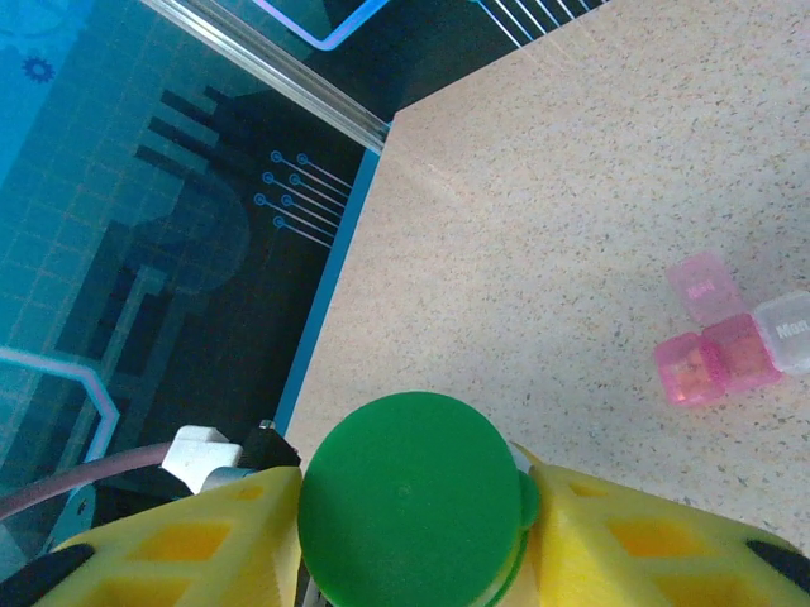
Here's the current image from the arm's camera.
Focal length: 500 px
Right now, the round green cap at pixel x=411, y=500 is 1.3 centimeters from the gripper tips.
